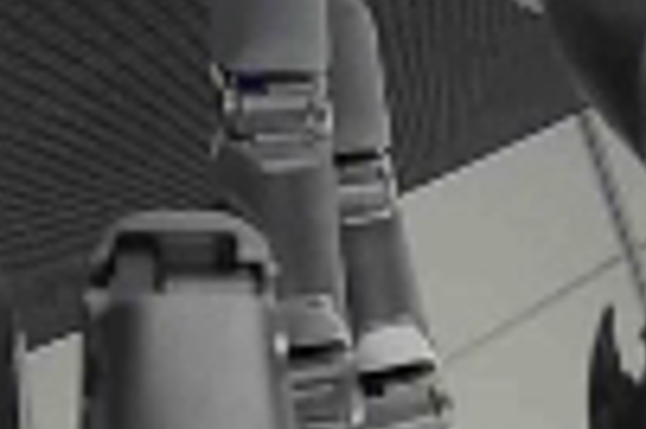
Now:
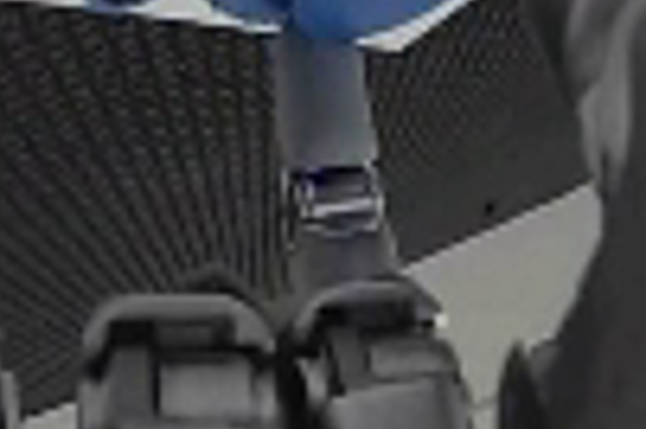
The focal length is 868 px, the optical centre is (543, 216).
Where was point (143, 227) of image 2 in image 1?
[500, 33]
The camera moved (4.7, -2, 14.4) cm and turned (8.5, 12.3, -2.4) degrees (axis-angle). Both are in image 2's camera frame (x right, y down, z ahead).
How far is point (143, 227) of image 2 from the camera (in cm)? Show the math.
Match in image 1: (500, 33)
Lens distortion: too large to triangulate
Estimated depth ≈ 38.2 cm
